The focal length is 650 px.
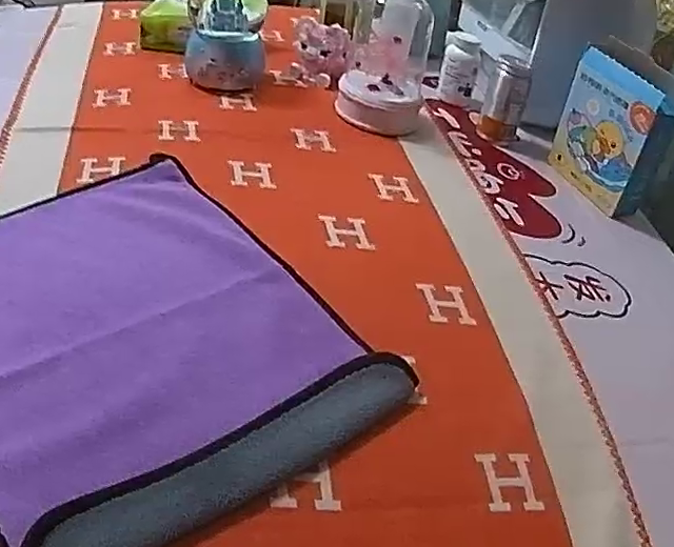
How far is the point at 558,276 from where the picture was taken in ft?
2.09

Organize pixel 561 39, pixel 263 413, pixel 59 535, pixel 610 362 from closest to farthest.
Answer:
pixel 59 535, pixel 263 413, pixel 610 362, pixel 561 39

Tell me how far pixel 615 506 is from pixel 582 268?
0.29 meters

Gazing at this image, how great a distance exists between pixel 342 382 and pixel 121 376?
151 millimetres

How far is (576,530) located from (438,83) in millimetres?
717

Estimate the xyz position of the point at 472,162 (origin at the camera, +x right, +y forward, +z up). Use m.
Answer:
(0.169, 0.778, 0.137)

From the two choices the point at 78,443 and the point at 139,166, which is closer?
the point at 78,443

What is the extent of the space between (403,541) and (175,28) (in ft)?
2.45

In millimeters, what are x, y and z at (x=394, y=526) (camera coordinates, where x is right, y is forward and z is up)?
(41, 381, -153)

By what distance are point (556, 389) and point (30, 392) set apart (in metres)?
0.40

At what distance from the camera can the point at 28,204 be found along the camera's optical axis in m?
0.56

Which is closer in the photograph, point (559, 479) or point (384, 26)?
point (559, 479)

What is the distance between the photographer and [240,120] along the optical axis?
0.74 meters

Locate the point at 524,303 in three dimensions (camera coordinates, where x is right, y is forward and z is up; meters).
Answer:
(0.176, 0.586, -0.022)

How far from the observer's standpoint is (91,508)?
0.32 meters

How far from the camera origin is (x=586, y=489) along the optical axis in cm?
43.7

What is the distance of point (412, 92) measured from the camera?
0.78m

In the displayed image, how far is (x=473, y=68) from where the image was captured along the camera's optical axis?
874mm

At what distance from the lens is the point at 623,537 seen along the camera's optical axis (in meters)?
0.41

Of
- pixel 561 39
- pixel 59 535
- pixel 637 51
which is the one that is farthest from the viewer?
pixel 561 39

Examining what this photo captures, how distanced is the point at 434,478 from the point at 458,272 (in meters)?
0.23

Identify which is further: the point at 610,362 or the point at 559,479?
the point at 610,362

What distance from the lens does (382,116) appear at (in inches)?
30.16
